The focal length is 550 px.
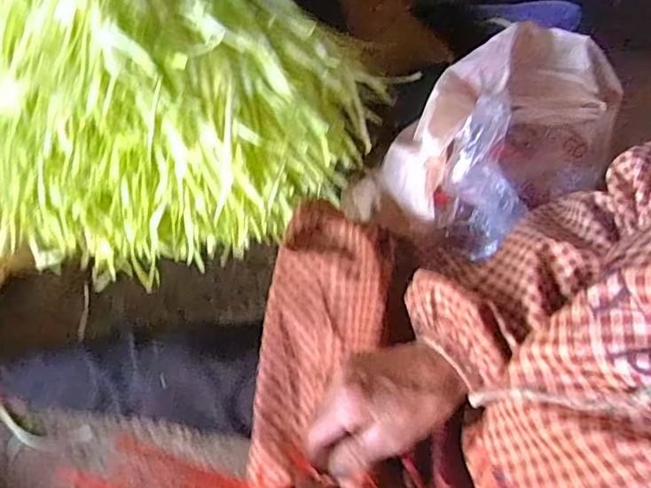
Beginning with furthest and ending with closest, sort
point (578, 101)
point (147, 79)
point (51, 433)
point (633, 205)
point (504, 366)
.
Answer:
1. point (51, 433)
2. point (578, 101)
3. point (147, 79)
4. point (633, 205)
5. point (504, 366)

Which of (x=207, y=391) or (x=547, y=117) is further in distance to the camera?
(x=547, y=117)

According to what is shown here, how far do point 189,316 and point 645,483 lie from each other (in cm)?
66.4

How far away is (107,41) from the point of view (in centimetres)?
48.9

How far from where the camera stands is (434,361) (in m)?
0.373

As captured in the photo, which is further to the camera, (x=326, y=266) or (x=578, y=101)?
(x=578, y=101)

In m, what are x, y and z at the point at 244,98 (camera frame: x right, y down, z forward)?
(-0.081, -0.144, 0.551)

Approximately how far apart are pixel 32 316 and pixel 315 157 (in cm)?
49.8

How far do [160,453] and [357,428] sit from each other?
1.624 feet

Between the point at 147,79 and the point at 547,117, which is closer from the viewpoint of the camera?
the point at 147,79

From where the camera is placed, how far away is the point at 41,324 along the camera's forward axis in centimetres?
78.6

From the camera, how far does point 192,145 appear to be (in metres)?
0.545

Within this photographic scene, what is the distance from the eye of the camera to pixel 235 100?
54.6cm

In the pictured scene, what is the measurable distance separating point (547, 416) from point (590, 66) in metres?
0.454

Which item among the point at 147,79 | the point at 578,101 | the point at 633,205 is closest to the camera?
the point at 633,205

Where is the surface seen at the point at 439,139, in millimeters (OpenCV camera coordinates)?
(99, -91, 482)

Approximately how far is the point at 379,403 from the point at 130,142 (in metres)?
0.350

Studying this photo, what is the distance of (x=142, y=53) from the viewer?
0.488 meters

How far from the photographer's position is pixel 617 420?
0.265 m

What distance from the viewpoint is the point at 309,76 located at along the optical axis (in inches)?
22.56

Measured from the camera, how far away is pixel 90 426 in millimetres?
766

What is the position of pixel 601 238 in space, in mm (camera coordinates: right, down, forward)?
(192, -4, 386)

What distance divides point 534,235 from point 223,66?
1.084 ft
